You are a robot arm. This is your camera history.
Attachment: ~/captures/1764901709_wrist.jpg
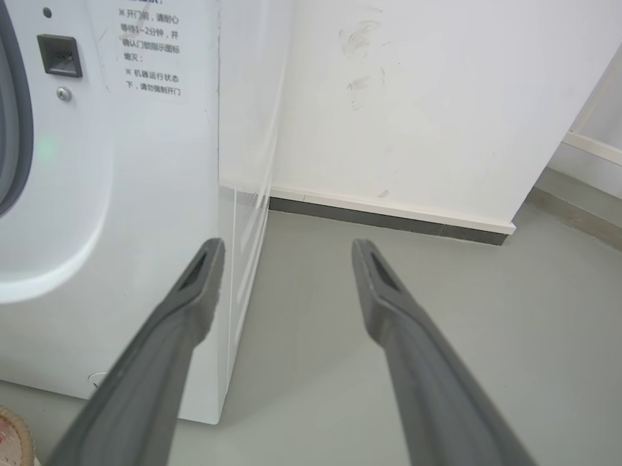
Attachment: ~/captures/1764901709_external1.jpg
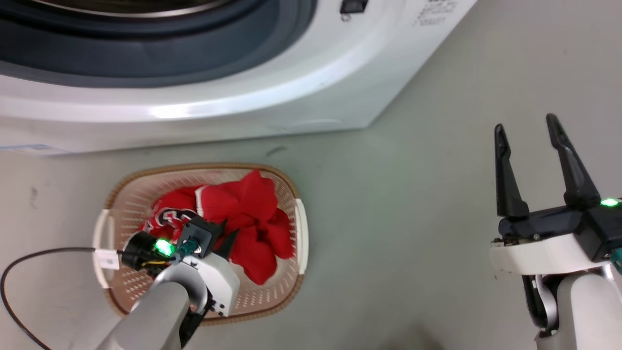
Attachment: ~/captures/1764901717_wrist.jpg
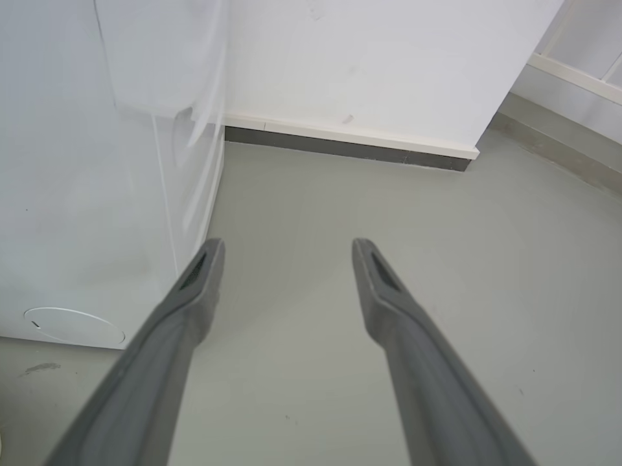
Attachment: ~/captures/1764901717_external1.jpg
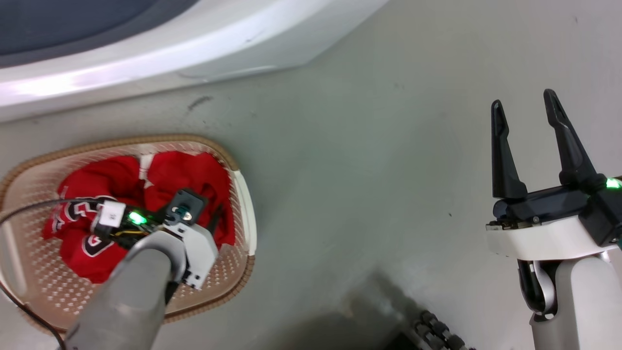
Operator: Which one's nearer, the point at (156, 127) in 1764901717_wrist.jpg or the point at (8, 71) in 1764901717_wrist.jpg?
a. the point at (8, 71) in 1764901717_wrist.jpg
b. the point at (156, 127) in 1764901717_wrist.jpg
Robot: a
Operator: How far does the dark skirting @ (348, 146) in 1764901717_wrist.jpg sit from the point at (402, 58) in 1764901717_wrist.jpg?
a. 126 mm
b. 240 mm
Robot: b
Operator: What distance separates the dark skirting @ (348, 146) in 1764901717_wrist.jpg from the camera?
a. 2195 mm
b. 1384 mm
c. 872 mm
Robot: c
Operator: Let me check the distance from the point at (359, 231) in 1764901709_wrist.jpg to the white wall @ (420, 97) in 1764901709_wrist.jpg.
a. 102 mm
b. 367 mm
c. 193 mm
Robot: b
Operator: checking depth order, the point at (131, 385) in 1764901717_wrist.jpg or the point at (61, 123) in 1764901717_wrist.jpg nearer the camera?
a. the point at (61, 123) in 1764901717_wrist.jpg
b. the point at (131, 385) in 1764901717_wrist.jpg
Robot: b
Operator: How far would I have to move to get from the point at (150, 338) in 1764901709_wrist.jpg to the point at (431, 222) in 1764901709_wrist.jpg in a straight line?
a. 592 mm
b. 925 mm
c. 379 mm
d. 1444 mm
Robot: b
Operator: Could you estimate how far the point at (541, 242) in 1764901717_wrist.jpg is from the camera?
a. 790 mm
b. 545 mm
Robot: a
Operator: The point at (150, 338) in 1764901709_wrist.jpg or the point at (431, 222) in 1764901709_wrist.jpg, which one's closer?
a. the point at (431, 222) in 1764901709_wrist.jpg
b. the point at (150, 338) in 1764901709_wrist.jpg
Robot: b
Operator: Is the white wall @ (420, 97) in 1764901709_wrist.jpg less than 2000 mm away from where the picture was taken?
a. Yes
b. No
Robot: a
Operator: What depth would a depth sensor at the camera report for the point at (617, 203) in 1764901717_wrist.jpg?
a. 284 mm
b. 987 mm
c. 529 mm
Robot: b
